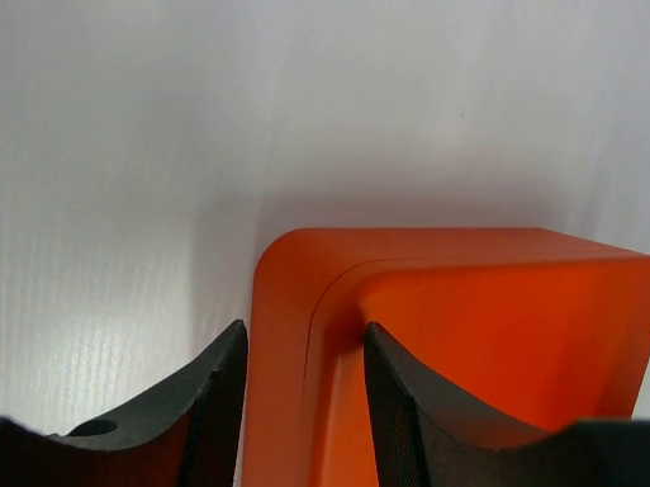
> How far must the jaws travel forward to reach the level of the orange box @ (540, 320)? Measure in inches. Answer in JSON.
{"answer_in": 0.9}
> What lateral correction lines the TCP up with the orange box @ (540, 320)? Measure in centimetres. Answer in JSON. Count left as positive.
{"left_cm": -8.8}
